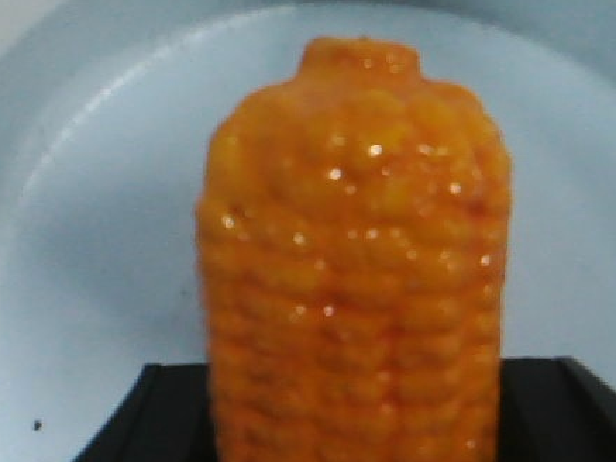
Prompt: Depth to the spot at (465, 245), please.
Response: around 0.088 m

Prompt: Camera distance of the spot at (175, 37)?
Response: around 0.141 m

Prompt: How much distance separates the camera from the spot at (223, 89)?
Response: around 0.141 m

